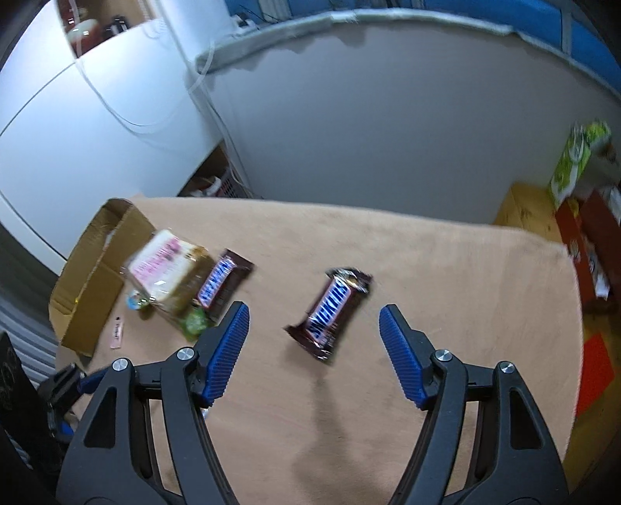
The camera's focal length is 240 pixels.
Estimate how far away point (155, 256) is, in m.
0.240
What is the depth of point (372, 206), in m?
0.821
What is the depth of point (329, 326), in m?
0.178
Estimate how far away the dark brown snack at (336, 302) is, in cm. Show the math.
True size ≈ 8.1 cm
Edge pixels: (303, 347), (360, 271)
Size in pixels = √((360 - 303)² + (347 - 271)²) = 95 px
Depth = focal length · true size / size in pixels = 240 · 8.1 / 95 = 20.5 cm
